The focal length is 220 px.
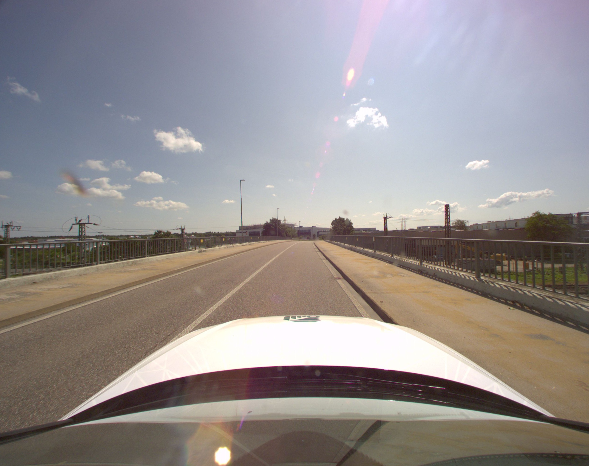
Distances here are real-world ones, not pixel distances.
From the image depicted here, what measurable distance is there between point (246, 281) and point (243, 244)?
2078cm

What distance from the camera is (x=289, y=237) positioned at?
242ft

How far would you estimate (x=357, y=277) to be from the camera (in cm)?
687

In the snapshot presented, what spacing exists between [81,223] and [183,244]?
2036 cm

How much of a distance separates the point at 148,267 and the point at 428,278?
407 inches

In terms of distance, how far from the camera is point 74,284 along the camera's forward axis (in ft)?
20.2

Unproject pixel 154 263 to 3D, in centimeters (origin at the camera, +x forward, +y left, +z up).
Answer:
(1031, 675, -148)

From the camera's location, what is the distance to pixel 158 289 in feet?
19.9

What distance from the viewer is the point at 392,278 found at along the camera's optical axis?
21.0 feet

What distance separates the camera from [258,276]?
7829 millimetres

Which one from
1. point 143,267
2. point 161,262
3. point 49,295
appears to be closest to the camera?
point 49,295

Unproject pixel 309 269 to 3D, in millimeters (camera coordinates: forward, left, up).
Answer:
(9393, -479, -1566)

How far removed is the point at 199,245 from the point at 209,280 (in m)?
10.5

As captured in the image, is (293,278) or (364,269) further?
(364,269)

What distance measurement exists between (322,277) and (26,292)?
25.4 ft

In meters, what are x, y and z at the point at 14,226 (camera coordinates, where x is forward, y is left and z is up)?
(47.72, 61.56, 1.05)

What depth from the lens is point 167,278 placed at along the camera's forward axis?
7.60 m

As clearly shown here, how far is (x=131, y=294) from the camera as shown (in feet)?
18.5

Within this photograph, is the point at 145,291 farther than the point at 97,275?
No

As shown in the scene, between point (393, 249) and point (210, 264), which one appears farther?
point (210, 264)

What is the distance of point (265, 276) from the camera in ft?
25.5

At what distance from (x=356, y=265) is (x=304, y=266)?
2330 mm

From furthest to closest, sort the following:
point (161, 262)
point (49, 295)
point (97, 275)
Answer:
point (161, 262) → point (97, 275) → point (49, 295)
